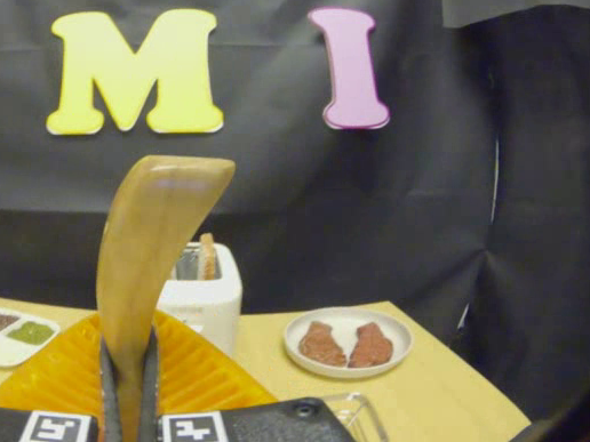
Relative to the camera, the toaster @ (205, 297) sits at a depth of 370 millimeters.
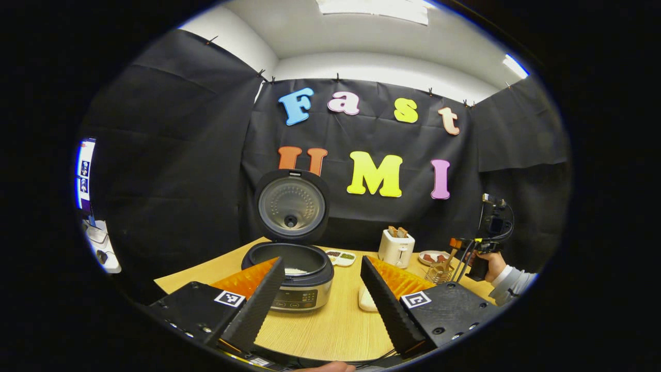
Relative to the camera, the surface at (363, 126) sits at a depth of 1001 millimeters.
